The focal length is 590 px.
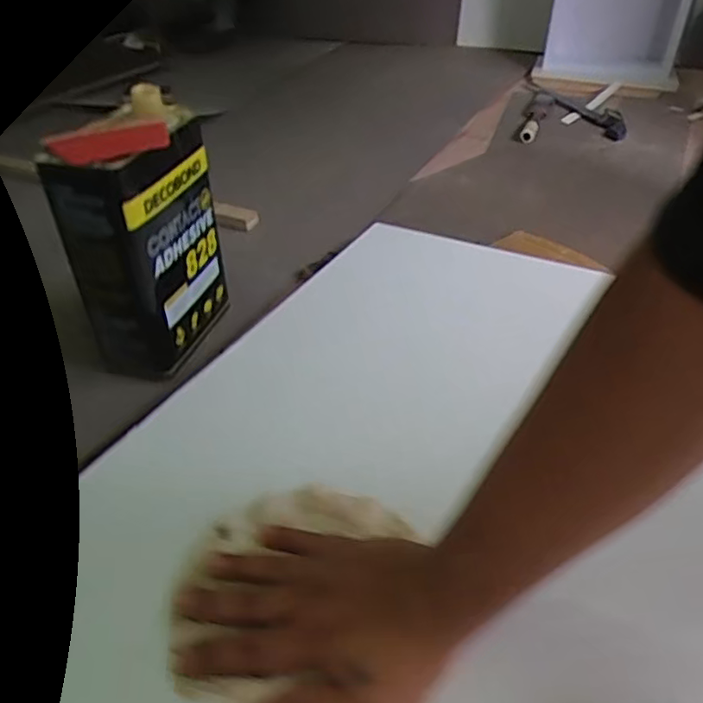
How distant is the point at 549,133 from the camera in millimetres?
1154

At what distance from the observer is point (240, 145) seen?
135.9cm

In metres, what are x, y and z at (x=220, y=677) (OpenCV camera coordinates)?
(-0.077, 0.192, 0.348)

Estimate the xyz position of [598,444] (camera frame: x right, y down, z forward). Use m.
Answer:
(0.121, 0.046, 0.290)

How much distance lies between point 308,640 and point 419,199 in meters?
0.811

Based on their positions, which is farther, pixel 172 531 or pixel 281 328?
pixel 281 328

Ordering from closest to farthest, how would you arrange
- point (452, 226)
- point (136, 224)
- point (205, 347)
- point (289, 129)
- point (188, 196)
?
point (136, 224) → point (188, 196) → point (205, 347) → point (452, 226) → point (289, 129)

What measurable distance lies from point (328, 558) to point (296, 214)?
1200mm

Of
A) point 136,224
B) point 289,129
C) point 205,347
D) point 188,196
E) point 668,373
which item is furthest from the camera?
point 289,129

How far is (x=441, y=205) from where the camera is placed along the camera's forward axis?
3.363 feet

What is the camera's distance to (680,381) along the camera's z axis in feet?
0.893

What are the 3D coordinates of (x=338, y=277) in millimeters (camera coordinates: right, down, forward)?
(-16, -92, 737)

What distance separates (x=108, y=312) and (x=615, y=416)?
49.0 cm

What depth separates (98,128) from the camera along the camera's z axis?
576mm

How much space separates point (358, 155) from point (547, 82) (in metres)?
0.462

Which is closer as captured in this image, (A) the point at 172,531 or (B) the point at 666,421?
(B) the point at 666,421

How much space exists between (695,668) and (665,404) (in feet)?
0.670

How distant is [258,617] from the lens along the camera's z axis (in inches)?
14.62

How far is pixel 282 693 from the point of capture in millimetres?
340

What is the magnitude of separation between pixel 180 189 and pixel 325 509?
0.359 meters

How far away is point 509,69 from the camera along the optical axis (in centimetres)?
159.4

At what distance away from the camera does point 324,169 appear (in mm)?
1384
